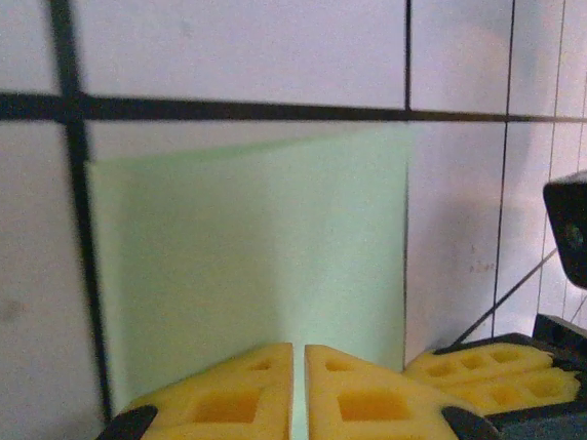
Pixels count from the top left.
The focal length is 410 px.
Would pixel (x=207, y=228) be farther from the viewpoint than pixel (x=430, y=332)? Answer: No.
What's the length of the vector from pixel (x=86, y=95) to pixel (x=434, y=362)? I need it in mm. Roughly is fine. Answer: 142 millimeters.
Between pixel (x=59, y=271) and pixel (x=139, y=135), what's the distance? I need it in mm. Roughly is fine. Answer: 25 millimeters.
How far is pixel (x=430, y=332) from pixel (x=508, y=11)? I need it in mm. Roughly is fine. Answer: 149 millimeters.
what is distance of pixel (x=139, y=135) to the camera
I need it in mm. Roughly is fine. Answer: 67 millimeters.
Range to pixel (x=86, y=95)? I need it in mm. Roughly is fine. Answer: 61 millimeters.
Need the farther of pixel (x=508, y=11) and pixel (x=59, y=271) from the camera. Answer: Pixel (x=508, y=11).
